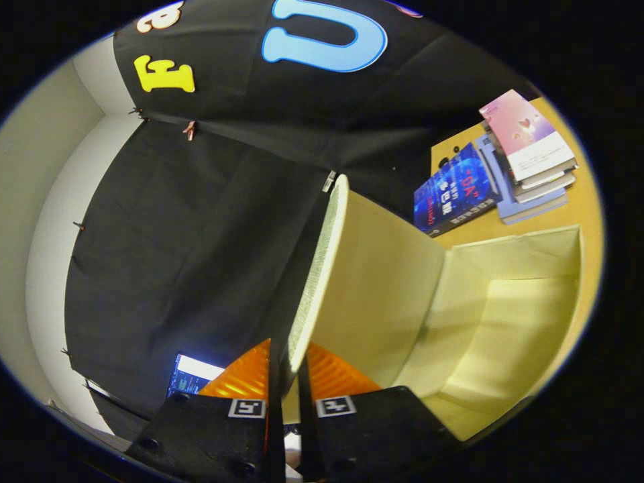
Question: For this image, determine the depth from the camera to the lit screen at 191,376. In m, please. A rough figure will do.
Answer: 0.57 m

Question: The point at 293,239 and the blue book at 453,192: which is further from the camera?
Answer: The point at 293,239

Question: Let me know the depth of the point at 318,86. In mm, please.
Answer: 514 mm

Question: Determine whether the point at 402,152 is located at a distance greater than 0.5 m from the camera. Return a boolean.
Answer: True

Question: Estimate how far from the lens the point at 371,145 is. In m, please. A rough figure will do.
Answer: 0.75 m

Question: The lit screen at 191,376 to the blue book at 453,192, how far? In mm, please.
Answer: 1072 mm

